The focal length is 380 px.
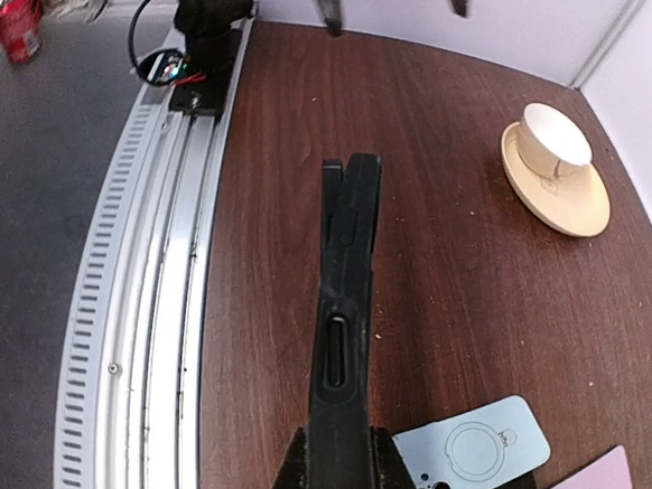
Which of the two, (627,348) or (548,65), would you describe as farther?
(548,65)

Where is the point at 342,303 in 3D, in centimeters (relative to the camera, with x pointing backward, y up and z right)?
(-8.4, -1.3, 0.4)

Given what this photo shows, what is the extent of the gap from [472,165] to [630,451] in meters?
0.426

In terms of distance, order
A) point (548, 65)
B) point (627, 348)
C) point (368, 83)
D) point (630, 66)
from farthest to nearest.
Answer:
point (548, 65)
point (630, 66)
point (368, 83)
point (627, 348)

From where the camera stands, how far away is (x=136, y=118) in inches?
16.00

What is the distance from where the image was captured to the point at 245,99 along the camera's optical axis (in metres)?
0.450

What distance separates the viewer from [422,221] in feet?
1.327

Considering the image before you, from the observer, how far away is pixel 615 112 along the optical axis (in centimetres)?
60.2

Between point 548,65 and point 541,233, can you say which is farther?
point 548,65

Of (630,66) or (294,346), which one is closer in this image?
(294,346)

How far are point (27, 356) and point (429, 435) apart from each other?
0.362 metres

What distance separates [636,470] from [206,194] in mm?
598

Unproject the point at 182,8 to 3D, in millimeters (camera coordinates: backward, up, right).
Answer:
(-354, 267, -166)

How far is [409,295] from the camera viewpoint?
1.176 ft

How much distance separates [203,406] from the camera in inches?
11.00

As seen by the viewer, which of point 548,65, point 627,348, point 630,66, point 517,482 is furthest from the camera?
point 548,65

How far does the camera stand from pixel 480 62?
61.2 cm

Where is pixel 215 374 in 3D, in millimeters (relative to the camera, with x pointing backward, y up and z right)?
(-294, -107, -92)

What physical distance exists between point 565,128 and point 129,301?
0.577 meters

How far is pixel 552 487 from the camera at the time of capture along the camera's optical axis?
28.0 centimetres

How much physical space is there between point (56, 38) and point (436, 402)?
2.480 ft

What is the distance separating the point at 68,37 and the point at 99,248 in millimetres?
433

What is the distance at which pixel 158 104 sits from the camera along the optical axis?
0.422 metres
